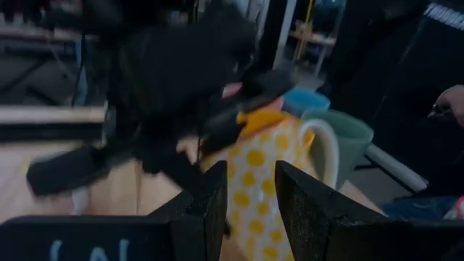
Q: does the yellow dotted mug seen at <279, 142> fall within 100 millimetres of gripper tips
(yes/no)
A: yes
